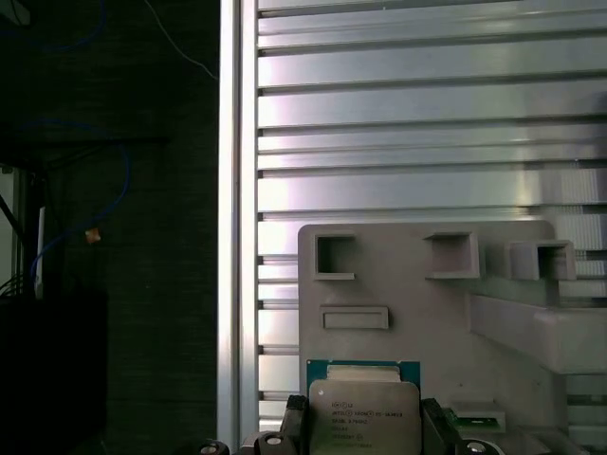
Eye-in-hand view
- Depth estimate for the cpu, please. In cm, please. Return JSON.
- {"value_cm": 14.8}
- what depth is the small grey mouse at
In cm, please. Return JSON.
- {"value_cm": null}
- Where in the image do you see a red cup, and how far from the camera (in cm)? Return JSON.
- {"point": null, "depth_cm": null}
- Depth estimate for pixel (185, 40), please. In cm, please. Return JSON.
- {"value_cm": 135.0}
